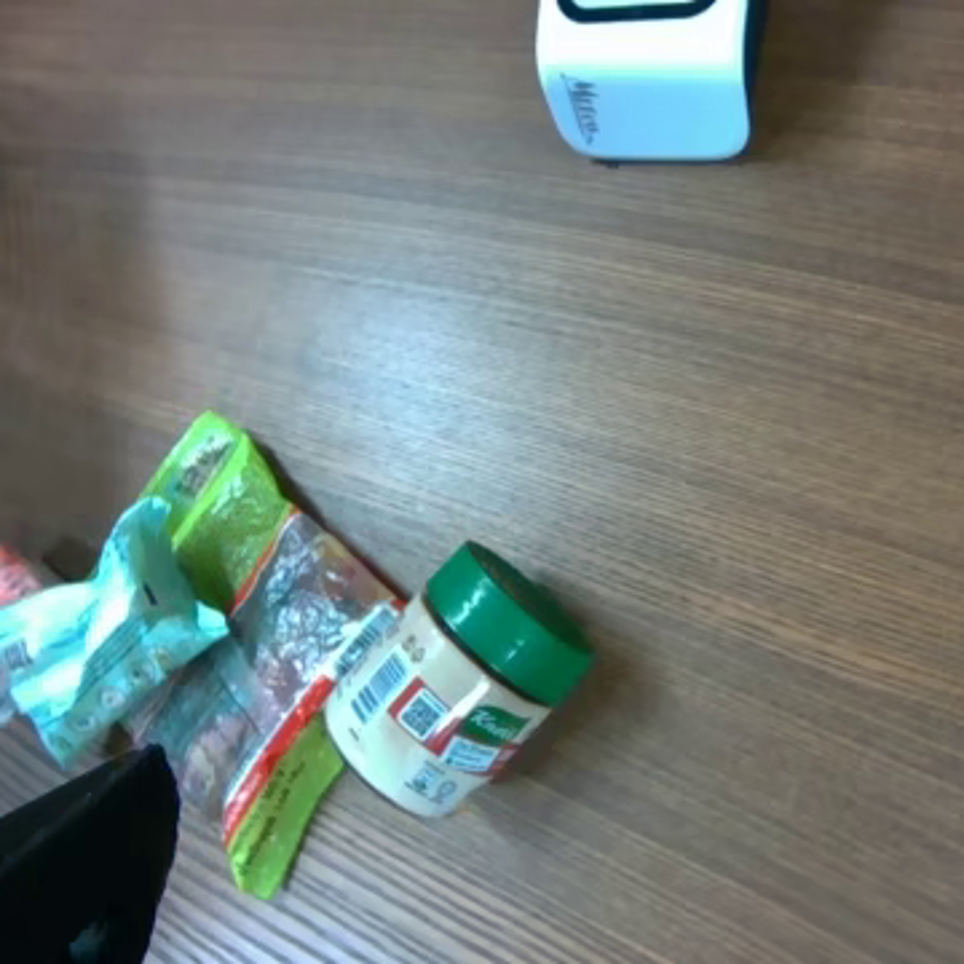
> Identify whether the green lid is left or right of the gripper in the image.
A) right
B) left
B) left
> How much does the wrist need to advance for the fingertips to be even with the green lid?
A) 17.7 centimeters
B) 31.5 centimeters
C) 56.2 centimeters
D) 100.1 centimeters
A) 17.7 centimeters
